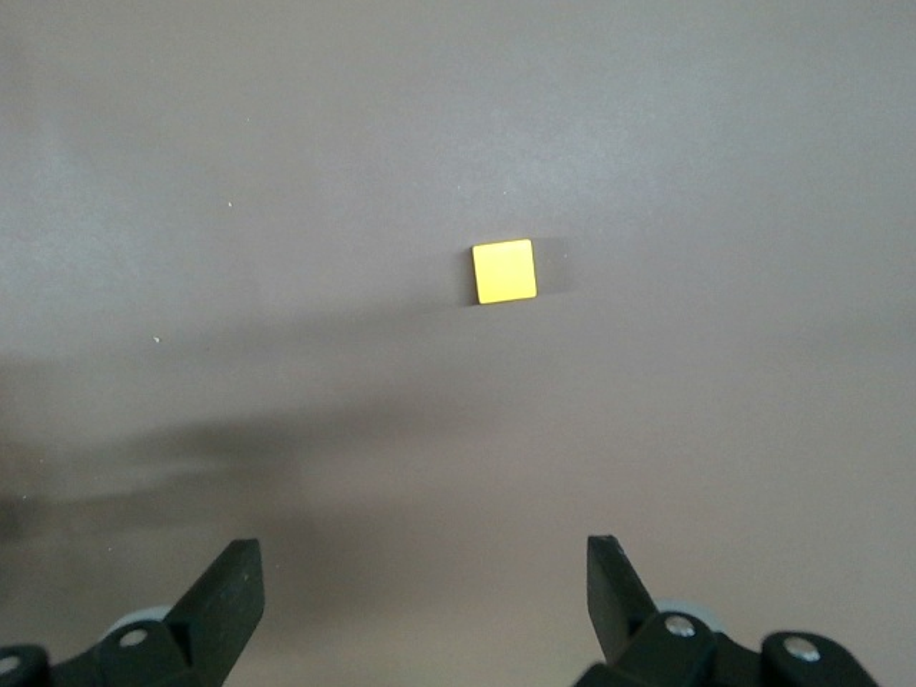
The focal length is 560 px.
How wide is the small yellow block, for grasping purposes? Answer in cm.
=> Probably around 5.5 cm.
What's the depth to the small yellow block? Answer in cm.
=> Close to 50.6 cm.
